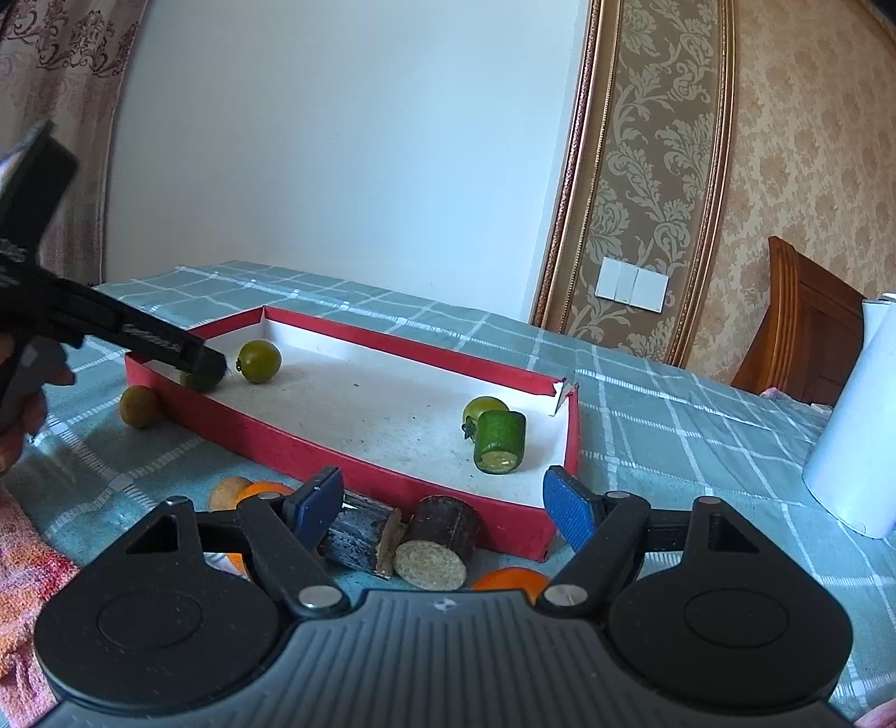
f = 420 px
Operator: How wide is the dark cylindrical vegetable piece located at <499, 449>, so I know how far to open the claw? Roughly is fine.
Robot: approx. 3 centimetres
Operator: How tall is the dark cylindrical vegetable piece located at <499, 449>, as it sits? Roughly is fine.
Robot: approx. 4 centimetres
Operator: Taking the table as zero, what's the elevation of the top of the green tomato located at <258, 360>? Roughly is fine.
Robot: approx. 3 centimetres
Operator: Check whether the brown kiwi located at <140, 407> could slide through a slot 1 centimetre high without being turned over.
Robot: no
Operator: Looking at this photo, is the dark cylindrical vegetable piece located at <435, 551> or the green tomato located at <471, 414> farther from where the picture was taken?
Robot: the green tomato
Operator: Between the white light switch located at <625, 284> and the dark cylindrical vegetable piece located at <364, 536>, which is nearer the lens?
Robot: the dark cylindrical vegetable piece
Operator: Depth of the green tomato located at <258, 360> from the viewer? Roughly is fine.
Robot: approx. 30 centimetres
